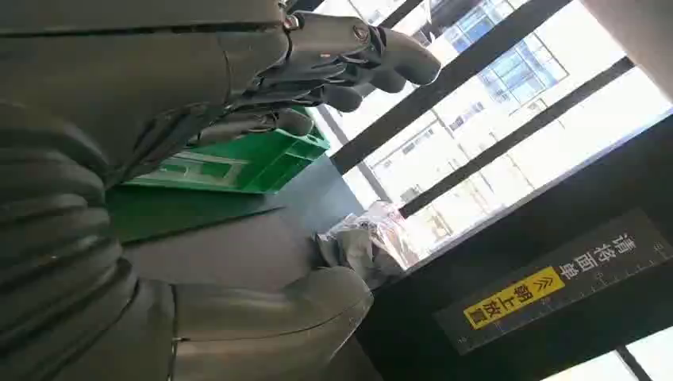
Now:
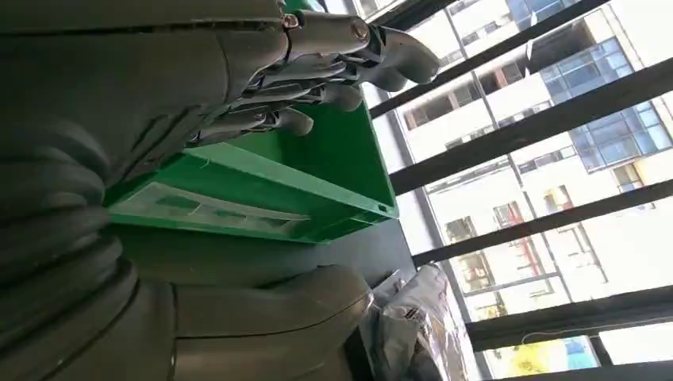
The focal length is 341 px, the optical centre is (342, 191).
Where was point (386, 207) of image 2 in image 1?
[315, 138]
